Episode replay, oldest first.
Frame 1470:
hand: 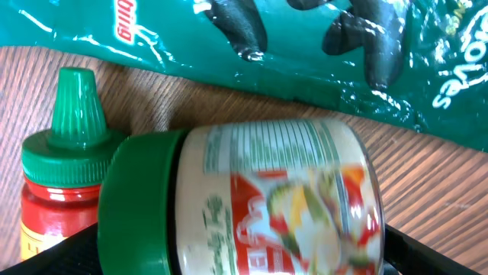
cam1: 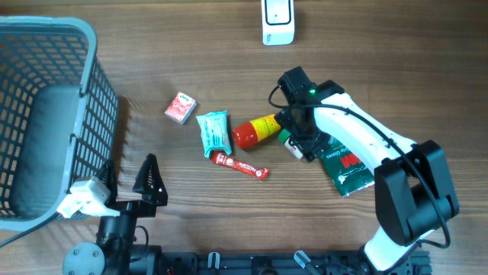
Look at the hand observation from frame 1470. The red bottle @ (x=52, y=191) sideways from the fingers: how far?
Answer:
left: 7.4 cm
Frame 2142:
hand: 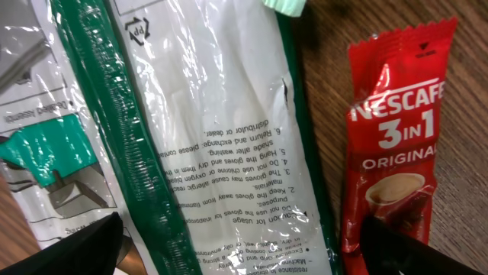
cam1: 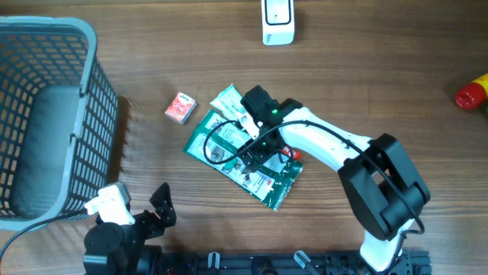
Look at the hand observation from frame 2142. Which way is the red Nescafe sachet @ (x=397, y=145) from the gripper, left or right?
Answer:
right
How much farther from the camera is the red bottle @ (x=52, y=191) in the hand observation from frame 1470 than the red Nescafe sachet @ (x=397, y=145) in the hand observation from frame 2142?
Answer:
2.1 cm
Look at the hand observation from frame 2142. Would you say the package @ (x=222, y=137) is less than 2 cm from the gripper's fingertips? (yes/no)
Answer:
no
